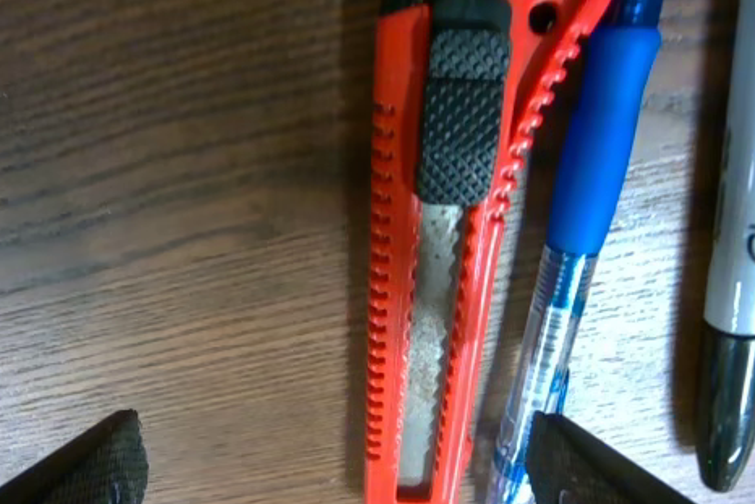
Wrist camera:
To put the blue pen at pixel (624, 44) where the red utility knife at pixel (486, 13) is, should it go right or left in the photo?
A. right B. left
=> B. left
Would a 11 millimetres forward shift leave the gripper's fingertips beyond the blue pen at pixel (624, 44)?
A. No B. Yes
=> A. No
